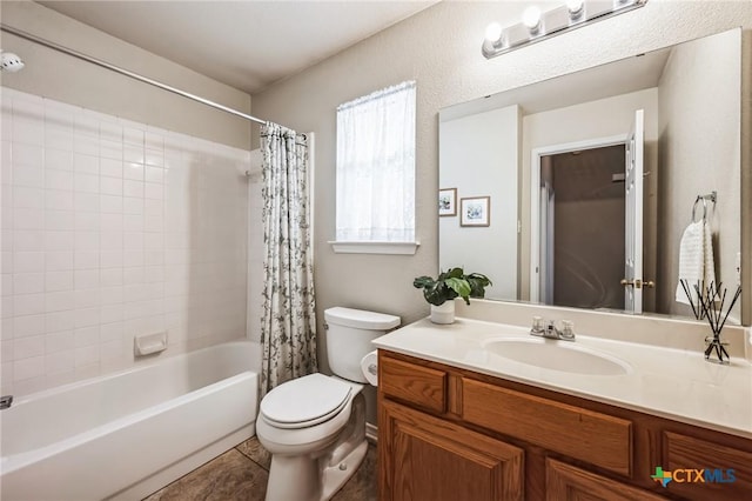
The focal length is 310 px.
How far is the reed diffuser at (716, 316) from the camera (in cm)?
106.2
